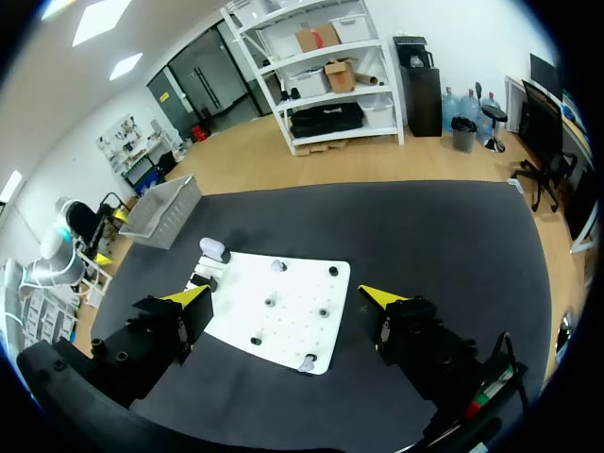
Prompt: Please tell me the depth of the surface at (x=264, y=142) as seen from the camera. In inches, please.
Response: around 105.7 inches

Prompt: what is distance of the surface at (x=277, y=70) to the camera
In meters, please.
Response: around 1.723 meters

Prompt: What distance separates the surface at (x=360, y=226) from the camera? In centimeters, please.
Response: around 31.2 centimeters

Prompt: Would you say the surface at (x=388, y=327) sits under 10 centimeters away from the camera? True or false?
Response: true

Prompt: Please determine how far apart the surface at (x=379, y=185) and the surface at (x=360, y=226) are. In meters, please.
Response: around 0.104 meters

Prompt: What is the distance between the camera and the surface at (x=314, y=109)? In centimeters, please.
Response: around 191.5 centimeters

